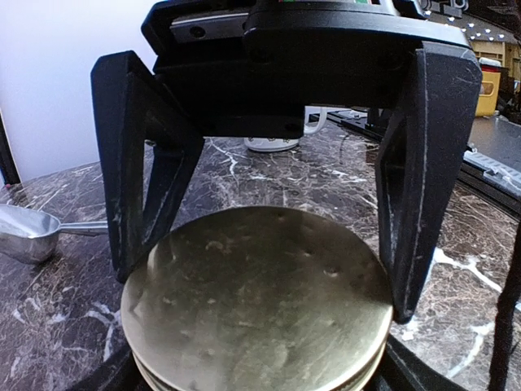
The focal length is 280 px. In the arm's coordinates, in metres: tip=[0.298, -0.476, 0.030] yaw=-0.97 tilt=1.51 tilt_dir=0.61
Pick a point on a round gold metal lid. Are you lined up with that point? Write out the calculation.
Round gold metal lid: pixel (256, 297)
Spot straight below the gripper: (261, 345)
Offset right in the picture ≈ 0.001 m
Offset up in the picture ≈ -0.006 m, ignoring height (the point only appears above the landing spot because of the viewpoint)
Picture right, in the arm's axes = (cos(yaw), sin(yaw)) = (cos(-0.97), sin(-0.97)) = (0.565, -0.825)
Picture up, in the arm's axes = (-sin(yaw), cos(yaw)) = (0.825, 0.565)
Move = offset right × picture right + offset up × picture up = 0.001 × (0.565, -0.825) + (-0.006) × (0.825, 0.565) = (-0.004, -0.004) m
Goal = tip + move = (0.298, -0.476) + (-0.004, -0.004) = (0.294, -0.480) m
Length of the move = √((-0.004)² + (-0.004)²) = 0.006 m
Lined up (within 0.02 m)? 0.006 < 0.02, so yes
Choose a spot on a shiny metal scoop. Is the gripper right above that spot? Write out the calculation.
Shiny metal scoop: pixel (38, 228)
Spot straight below the gripper: (261, 345)
Offset right in the picture ≈ -0.202 m
Offset up in the picture ≈ 0.107 m
Picture right, in the arm's axes = (cos(yaw), sin(yaw)) = (cos(-0.97), sin(-0.97)) = (0.565, -0.825)
Picture up, in the arm's axes = (-sin(yaw), cos(yaw)) = (0.825, 0.565)
Move = offset right × picture right + offset up × picture up = -0.202 × (0.565, -0.825) + 0.107 × (0.825, 0.565) = (-0.026, 0.227) m
Goal = tip + move = (0.298, -0.476) + (-0.026, 0.227) = (0.272, -0.249) m
Length of the move = √((-0.026)² + 0.227²) = 0.228 m
Lined up (within 0.02 m)? 0.228 ≥ 0.02, so no
